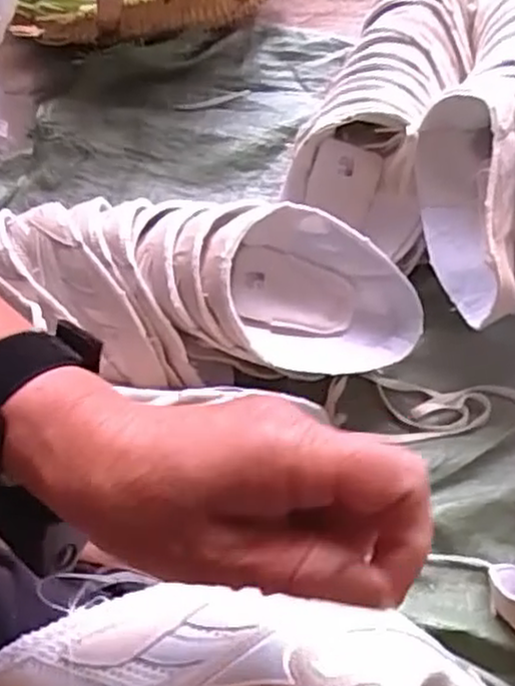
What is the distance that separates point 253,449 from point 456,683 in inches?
5.96

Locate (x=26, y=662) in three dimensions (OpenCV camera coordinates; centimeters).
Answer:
(-10.1, 13.9, 32.2)

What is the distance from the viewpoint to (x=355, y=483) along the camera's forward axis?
0.774 ft

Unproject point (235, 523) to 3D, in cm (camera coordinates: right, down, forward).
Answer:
(-0.7, 5.7, 23.8)

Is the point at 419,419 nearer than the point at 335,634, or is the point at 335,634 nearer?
the point at 335,634

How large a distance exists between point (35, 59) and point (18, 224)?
37.7 centimetres

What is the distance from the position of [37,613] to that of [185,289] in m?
0.404

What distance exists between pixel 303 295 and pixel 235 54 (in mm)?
428

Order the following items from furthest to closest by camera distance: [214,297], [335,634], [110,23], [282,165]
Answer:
[282,165]
[110,23]
[214,297]
[335,634]

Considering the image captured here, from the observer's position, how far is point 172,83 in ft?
3.253

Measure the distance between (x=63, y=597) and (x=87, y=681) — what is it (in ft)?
0.172

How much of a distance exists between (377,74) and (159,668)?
74.7cm

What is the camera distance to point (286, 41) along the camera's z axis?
103.2 centimetres

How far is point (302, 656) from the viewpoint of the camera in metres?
0.294

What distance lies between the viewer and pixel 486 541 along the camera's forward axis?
2.479 ft

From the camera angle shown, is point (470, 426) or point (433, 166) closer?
point (470, 426)

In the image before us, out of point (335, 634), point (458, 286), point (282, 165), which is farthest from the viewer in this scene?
point (282, 165)

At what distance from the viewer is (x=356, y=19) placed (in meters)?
1.134

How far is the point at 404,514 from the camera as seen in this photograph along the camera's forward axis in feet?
0.782

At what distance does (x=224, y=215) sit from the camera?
738 millimetres

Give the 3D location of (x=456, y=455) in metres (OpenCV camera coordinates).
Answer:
(0.205, 0.116, 0.794)

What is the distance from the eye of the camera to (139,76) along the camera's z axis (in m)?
0.996

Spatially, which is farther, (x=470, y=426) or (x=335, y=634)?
(x=470, y=426)
